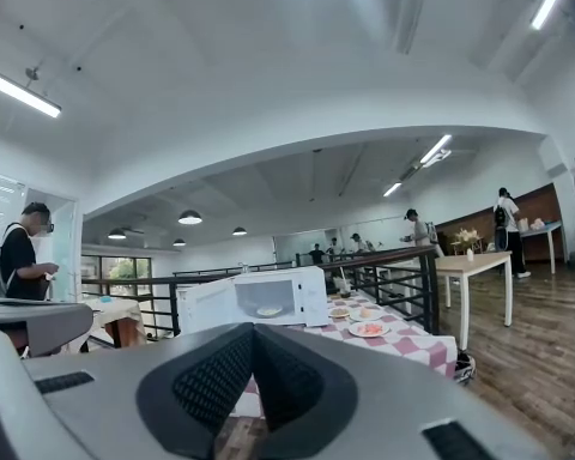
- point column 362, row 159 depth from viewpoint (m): 3.68
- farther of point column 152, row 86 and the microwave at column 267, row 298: point column 152, row 86
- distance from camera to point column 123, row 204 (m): 2.06
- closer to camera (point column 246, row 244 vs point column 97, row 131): point column 97, row 131
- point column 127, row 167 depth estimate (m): 1.88
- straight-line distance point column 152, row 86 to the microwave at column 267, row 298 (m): 2.67
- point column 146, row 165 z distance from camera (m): 1.83
